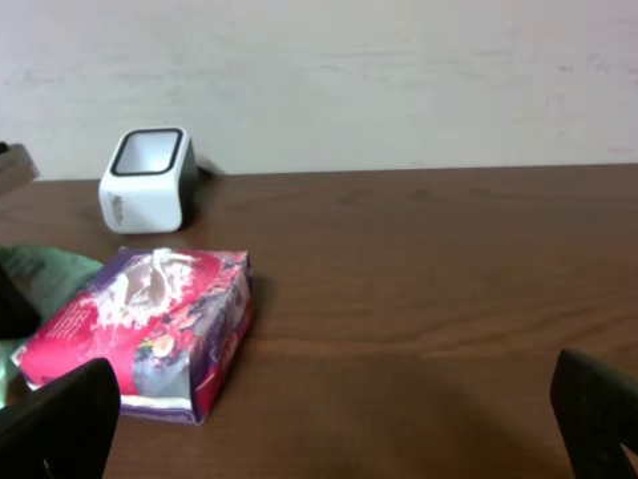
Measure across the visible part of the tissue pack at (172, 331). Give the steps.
True span ≈ 12.6 cm
Edges: (54, 316), (244, 341)
Span in pixels = √((244 - 54)² + (341 - 316)²) = 192 px
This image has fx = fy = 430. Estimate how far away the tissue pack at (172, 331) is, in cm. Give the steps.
Depth = focal length × true span / span in pixels = 430 × 12.6 / 192 = 28.2 cm
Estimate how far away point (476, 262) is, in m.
0.412
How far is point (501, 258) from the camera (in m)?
0.417
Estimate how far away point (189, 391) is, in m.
0.254
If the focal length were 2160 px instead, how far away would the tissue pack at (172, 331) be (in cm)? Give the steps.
Depth = focal length × true span / span in pixels = 2160 × 12.6 / 192 = 141.8 cm
